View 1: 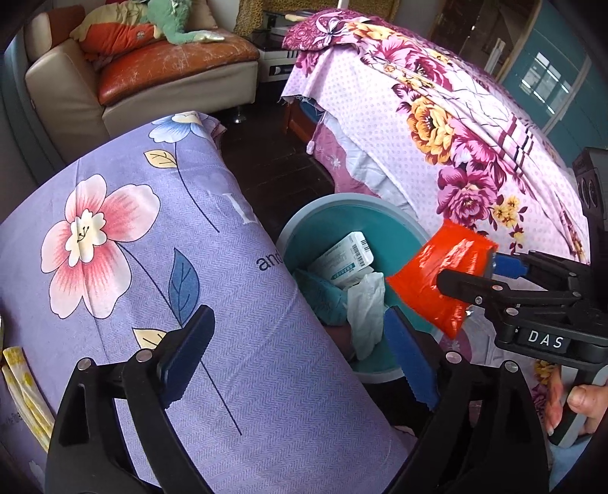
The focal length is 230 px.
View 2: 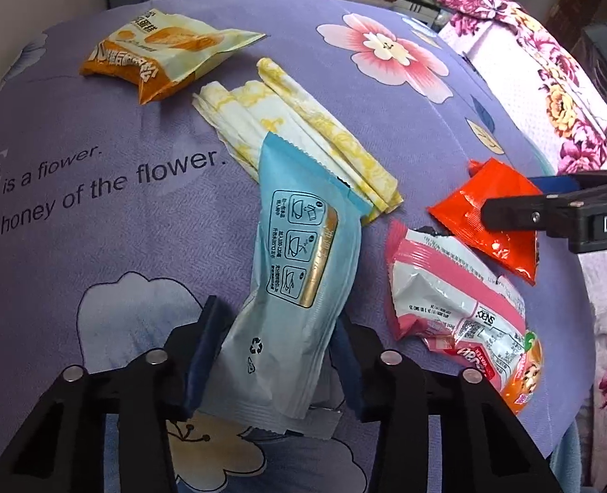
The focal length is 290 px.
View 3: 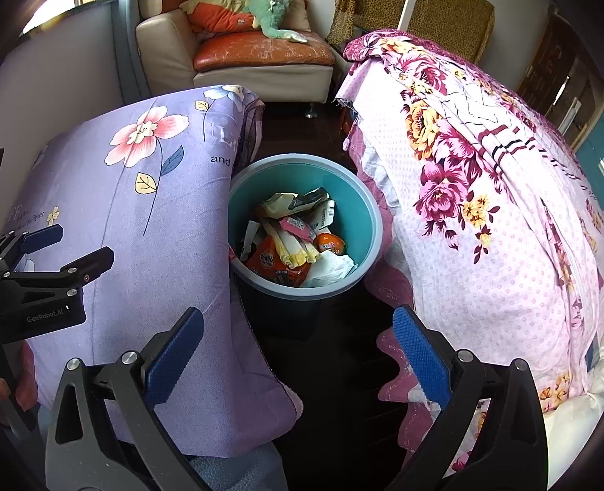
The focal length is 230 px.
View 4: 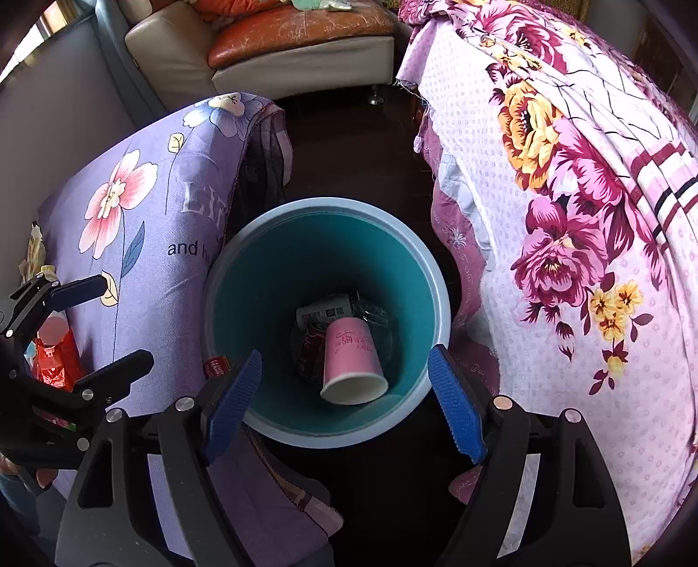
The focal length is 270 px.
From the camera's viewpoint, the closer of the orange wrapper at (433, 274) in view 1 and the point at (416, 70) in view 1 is the orange wrapper at (433, 274) in view 1.
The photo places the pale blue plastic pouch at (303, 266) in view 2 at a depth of 10.8 cm.
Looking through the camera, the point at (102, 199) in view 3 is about 23.9 cm away.
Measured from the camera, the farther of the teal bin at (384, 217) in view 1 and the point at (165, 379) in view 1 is the teal bin at (384, 217) in view 1.
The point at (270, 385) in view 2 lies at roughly 9.8 cm from the camera.
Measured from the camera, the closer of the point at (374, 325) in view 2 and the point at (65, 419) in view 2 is the point at (65, 419) in view 2.
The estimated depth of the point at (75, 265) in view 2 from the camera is 11.2 cm.
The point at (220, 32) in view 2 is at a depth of 15.8 cm.
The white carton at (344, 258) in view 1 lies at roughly 37.0 cm from the camera.
